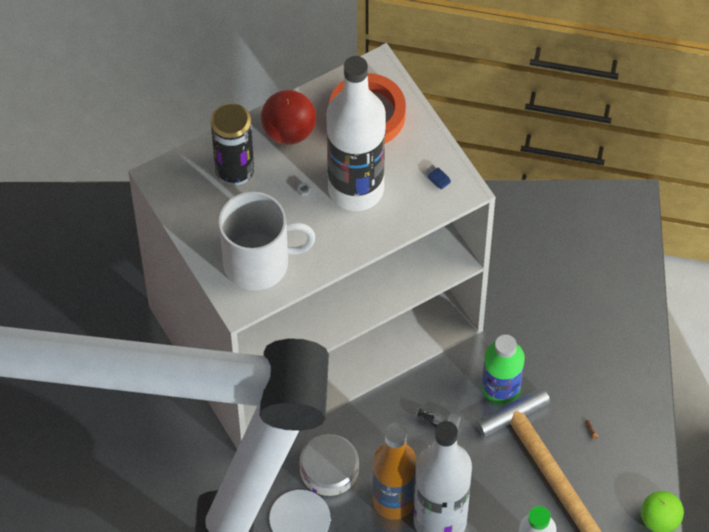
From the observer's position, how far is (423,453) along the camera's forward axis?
354.7 centimetres

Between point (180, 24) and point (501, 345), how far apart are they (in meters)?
1.74

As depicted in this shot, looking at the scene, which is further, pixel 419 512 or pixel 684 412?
pixel 684 412

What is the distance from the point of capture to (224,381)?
3090 millimetres

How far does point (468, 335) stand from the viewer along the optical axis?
3.85 meters

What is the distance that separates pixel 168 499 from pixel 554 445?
22.23 inches

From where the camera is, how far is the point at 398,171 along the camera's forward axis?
353.1cm

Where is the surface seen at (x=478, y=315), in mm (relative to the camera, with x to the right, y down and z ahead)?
(182, 73, 3817)

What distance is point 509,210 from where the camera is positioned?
396.1 cm

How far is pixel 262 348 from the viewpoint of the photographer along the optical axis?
3622mm

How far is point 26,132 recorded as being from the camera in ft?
16.77

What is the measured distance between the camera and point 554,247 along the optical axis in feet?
12.90

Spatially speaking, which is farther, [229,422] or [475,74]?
[475,74]

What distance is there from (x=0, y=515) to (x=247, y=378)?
776mm

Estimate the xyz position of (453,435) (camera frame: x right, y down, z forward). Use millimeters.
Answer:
(132, 225, 3452)

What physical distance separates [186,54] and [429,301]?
1.47m

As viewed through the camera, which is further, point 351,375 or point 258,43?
point 258,43
